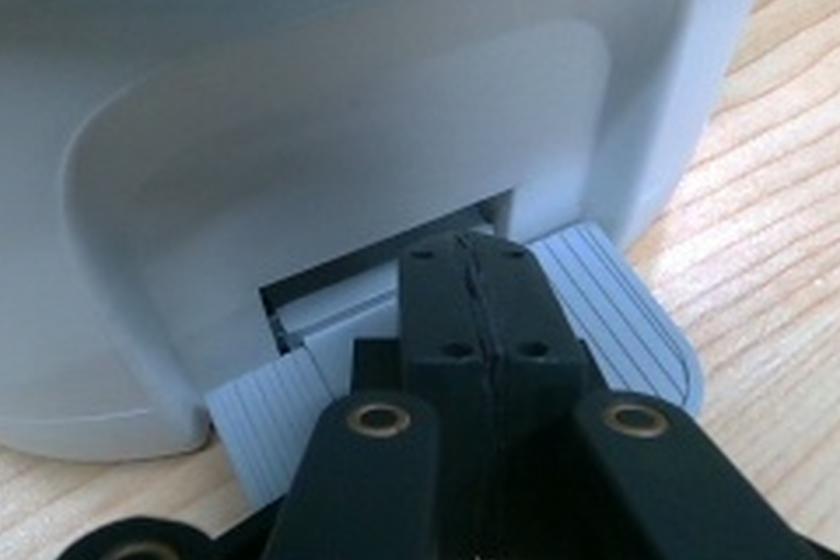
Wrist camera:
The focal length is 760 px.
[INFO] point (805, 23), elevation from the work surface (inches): 0.0
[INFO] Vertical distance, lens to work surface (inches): 4.5
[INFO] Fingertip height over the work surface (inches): 0.8
